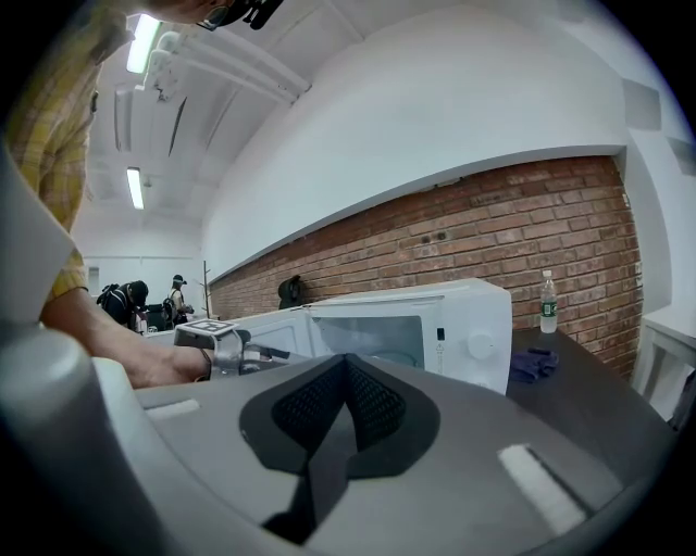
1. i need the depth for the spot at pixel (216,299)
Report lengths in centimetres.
Depth: 269.7 centimetres.
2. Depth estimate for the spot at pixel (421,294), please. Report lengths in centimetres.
The depth is 27.5 centimetres.
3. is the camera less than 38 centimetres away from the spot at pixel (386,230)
nope
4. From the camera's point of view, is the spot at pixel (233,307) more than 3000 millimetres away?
nope
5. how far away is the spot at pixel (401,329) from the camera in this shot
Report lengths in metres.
Its depth is about 0.548 metres.
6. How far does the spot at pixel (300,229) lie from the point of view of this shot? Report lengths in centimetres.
98.3 centimetres or so.
